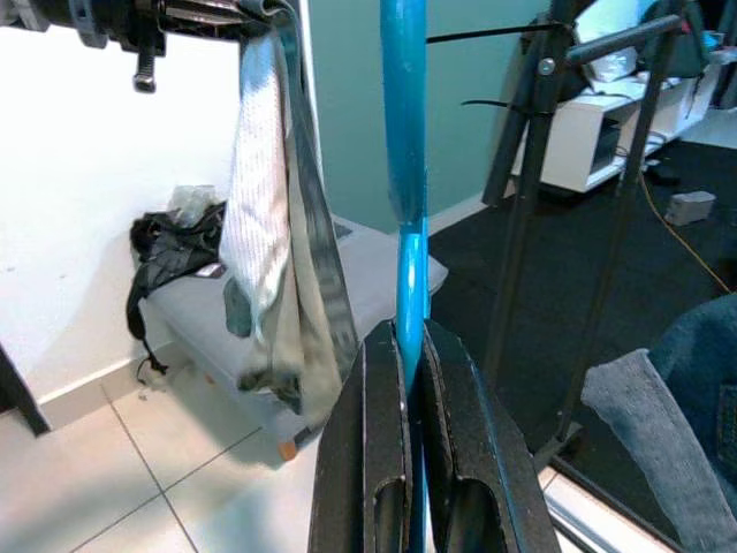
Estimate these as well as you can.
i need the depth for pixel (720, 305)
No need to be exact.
Roughly 24 cm
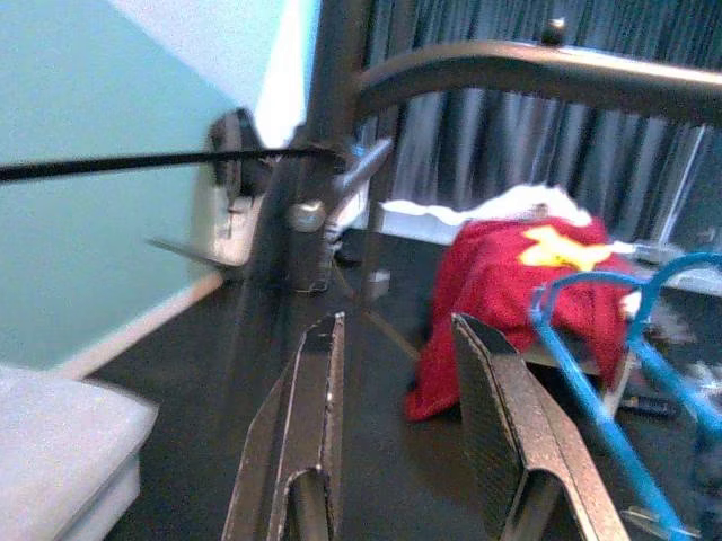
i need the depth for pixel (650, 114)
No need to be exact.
Roughly 16 cm
